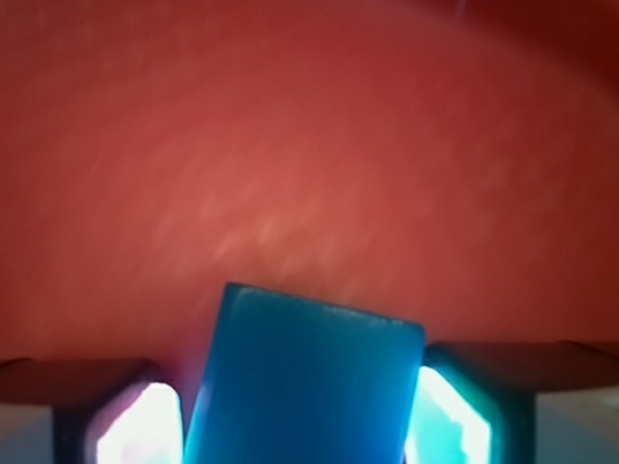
Is point x=46, y=261 in excess of 4.2 inches from the lens?
Answer: No
How far is point x=187, y=257 from me, looking through this camera? Round it.
Answer: 3 inches
Find the distance between point x=29, y=210 and the camera. Round it.
Answer: 3 inches
Give an estimate of the distance between point x=8, y=190 and point x=466, y=306. Round it.
Answer: 4 inches
depth of point x=103, y=228
Round it.
Answer: 3 inches
How far is point x=8, y=190 from where the picture was taken? Round it.
Answer: 3 inches
Can you tell if point x=51, y=212 is more than 2 inches away from the camera?
Answer: Yes
